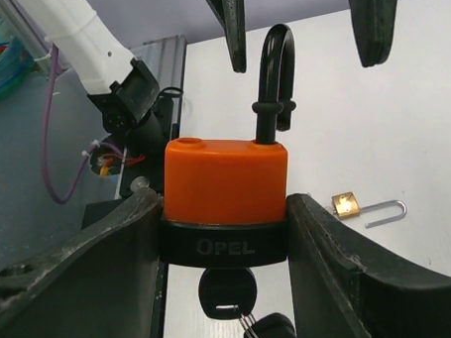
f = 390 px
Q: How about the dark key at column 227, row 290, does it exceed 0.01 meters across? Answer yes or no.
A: Yes
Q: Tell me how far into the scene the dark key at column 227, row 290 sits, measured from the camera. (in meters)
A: 0.140 meters
